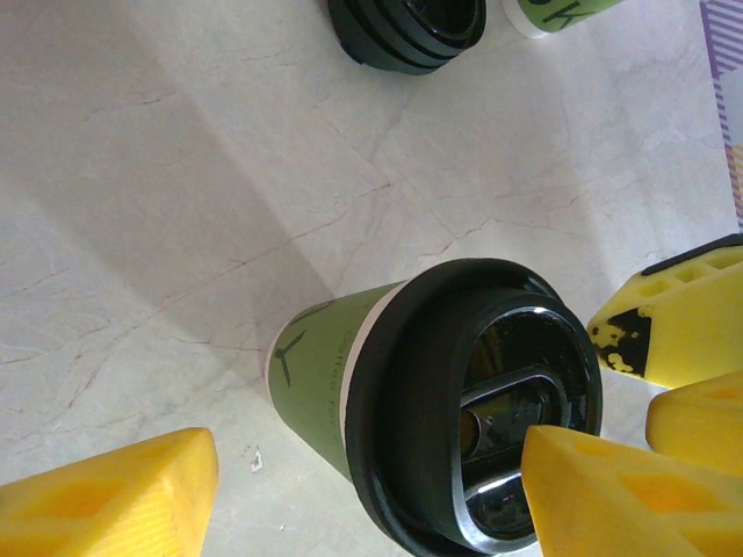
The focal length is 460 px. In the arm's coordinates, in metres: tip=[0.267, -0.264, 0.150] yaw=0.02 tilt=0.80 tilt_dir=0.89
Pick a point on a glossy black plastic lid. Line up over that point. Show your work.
Glossy black plastic lid: at (464, 393)
Where the gripper would land: (205, 391)
Gap right in the picture ≈ 0.032 m
Gap up in the picture ≈ 0.008 m
Picture right, in the arm's axes = (cos(yaw), sin(yaw)) = (cos(0.02), sin(0.02)) = (1.000, 0.020)
Picture up, in the arm's axes = (-sin(yaw), cos(yaw)) = (-0.020, 1.000)
Move = gap right × picture right + gap up × picture up = 0.032 × (1.000, 0.020) + 0.008 × (-0.020, 1.000) = (0.032, 0.009) m
New position = tip + move = (0.267, -0.264) + (0.032, 0.009) = (0.299, -0.255) m
Distance to move = √(0.032² + 0.009²) = 0.033 m
Lined up before moving (within 0.02 m)? 0.033 ≥ 0.02, so no
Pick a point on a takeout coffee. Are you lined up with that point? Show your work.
Takeout coffee: at (319, 371)
Where the gripper would land: (205, 391)
Gap right in the picture ≈ 0.015 m
Gap up in the picture ≈ 0.012 m
Picture right, in the arm's axes = (cos(yaw), sin(yaw)) = (cos(0.02), sin(0.02)) = (1.000, 0.020)
Picture up, in the arm's axes = (-sin(yaw), cos(yaw)) = (-0.020, 1.000)
Move = gap right × picture right + gap up × picture up = 0.015 × (1.000, 0.020) + 0.012 × (-0.020, 1.000) = (0.015, 0.012) m
New position = tip + move = (0.267, -0.264) + (0.015, 0.012) = (0.282, -0.252) m
Distance to move = √(0.015² + 0.012²) = 0.019 m
Lined up (within 0.02 m)? 0.019 < 0.02, so yes
